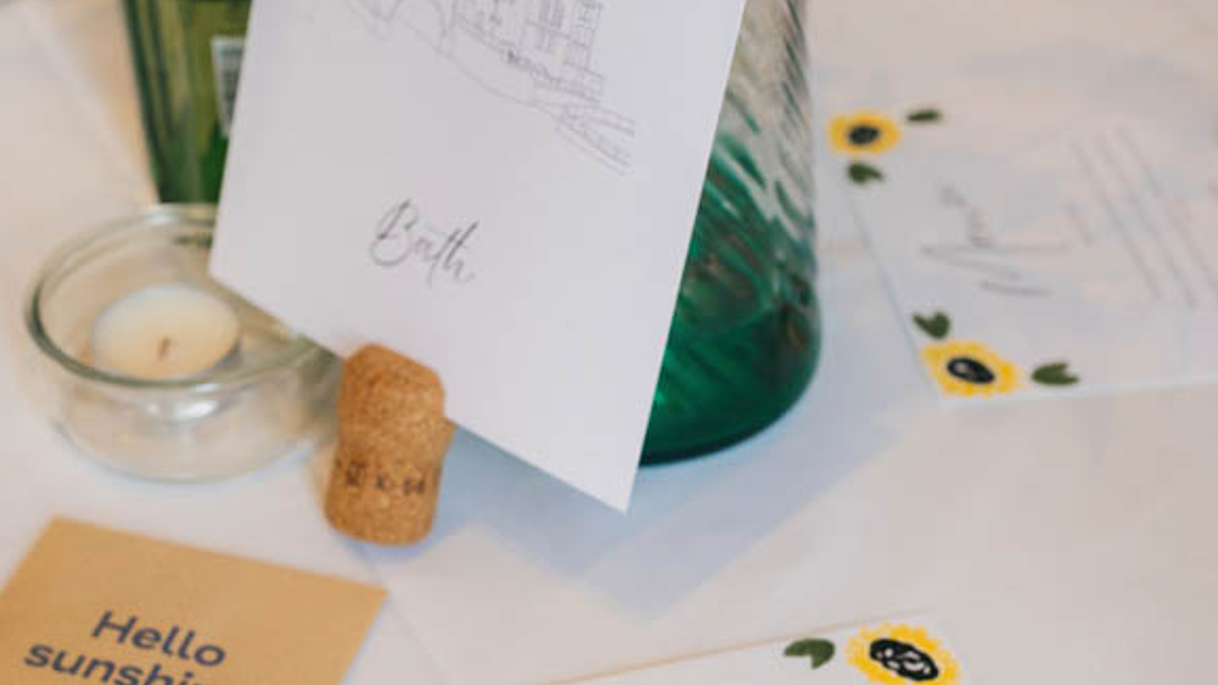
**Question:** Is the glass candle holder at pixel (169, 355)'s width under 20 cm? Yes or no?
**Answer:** yes

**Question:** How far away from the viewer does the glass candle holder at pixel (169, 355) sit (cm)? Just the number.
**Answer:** 63

